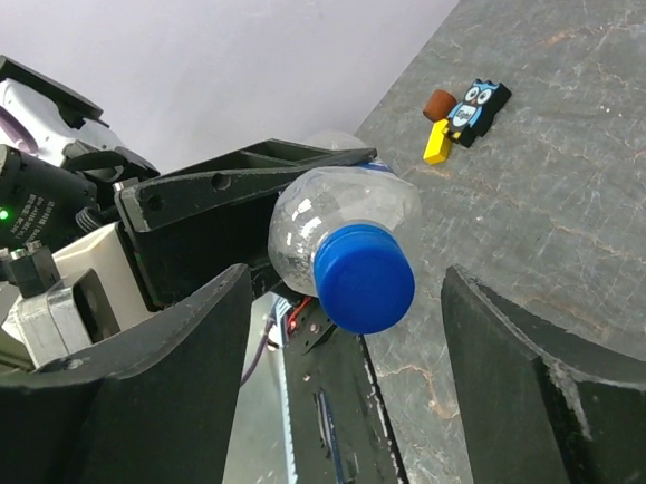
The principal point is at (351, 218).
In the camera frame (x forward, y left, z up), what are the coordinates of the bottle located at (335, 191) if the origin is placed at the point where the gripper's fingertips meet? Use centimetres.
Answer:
[3.8, 0.5, 2.7]
